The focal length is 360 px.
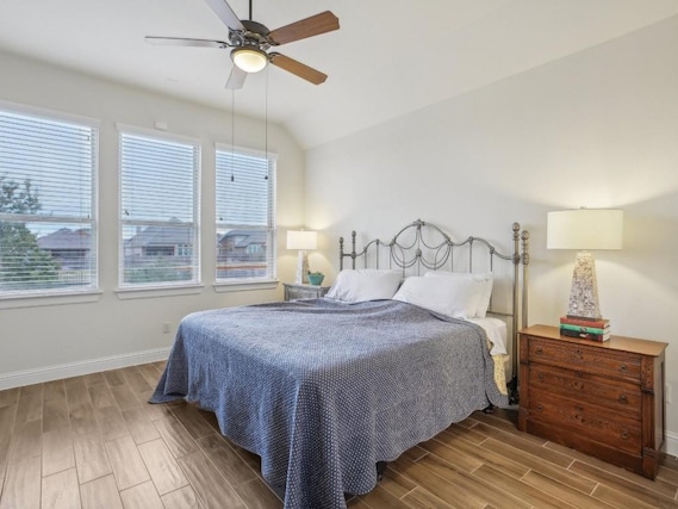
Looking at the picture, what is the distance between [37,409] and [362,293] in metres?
2.83

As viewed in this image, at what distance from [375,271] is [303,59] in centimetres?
213

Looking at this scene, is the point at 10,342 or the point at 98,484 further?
the point at 10,342

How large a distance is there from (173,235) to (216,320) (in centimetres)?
195

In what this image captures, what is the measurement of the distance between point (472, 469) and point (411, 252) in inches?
84.5

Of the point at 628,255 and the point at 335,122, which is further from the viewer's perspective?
the point at 335,122

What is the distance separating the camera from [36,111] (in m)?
3.28

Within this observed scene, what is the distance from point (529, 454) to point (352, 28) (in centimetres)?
326

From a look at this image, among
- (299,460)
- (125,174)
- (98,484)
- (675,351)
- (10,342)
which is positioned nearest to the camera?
(299,460)

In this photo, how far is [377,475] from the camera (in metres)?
1.89

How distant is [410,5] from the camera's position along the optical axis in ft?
8.47

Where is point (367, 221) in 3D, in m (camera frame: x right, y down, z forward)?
(0.34, -0.40, 4.34)

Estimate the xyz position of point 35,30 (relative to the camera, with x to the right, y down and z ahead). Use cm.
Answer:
(-241, -178, 283)

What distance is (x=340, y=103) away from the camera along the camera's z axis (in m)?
4.14

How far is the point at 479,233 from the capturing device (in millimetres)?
3268

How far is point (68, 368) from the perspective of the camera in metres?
3.45

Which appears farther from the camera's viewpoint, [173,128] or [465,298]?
[173,128]

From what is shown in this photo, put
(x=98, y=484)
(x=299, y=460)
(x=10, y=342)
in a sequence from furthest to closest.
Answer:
(x=10, y=342) → (x=98, y=484) → (x=299, y=460)

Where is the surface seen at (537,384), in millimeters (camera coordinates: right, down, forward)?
(1346, 880, 2467)

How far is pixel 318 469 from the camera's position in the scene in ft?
5.26

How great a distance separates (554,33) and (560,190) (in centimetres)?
111

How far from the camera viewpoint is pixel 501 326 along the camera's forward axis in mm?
2823

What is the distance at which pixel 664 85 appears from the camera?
230 centimetres
